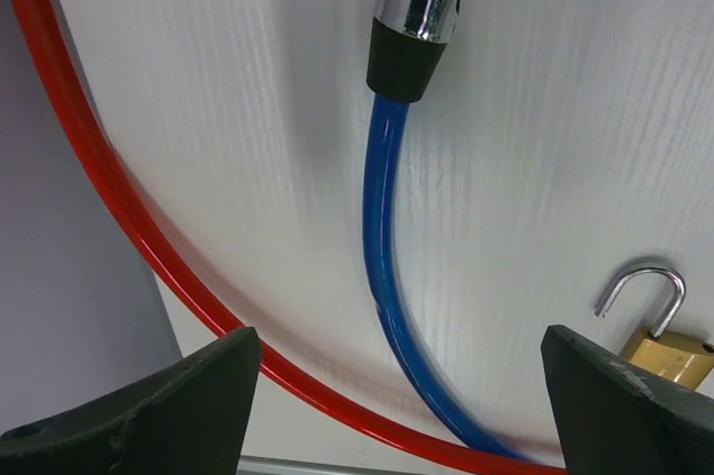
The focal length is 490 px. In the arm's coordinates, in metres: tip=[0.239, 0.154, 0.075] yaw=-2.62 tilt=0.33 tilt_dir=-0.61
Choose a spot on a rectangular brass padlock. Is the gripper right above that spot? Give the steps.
Rectangular brass padlock: pixel (676, 356)
Spot straight below the gripper: (424, 225)
Gap right in the image ≈ 0.116 m
Gap up in the image ≈ -0.055 m
Image right, in the arm's axes = (cos(yaw), sin(yaw)) = (cos(-2.62), sin(-2.62)) = (-0.867, -0.498)
Image up, in the arm's axes = (-sin(yaw), cos(yaw)) = (0.498, -0.867)
Move = gap right · image right + gap up · image up = 0.116 · (-0.867, -0.498) + (-0.055) · (0.498, -0.867) = (-0.128, -0.010) m
New position = tip + move = (0.239, 0.154) + (-0.128, -0.010) = (0.111, 0.144) m
Length of the move = √((-0.128)² + (-0.010)²) = 0.128 m
Lined up (within 0.02 m)? 0.128 ≥ 0.02, so no
